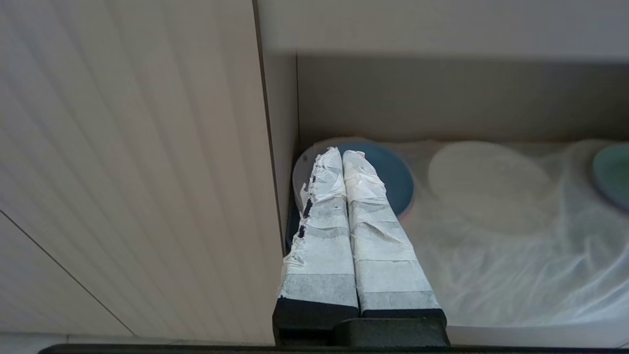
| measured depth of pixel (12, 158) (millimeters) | 365 |
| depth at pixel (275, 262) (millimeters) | 496 |
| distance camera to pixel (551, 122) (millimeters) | 717 |
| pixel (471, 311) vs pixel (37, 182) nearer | pixel (37, 182) |
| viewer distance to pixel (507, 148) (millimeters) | 666 |
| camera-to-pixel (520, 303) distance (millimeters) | 586 |
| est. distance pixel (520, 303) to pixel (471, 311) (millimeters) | 87 |
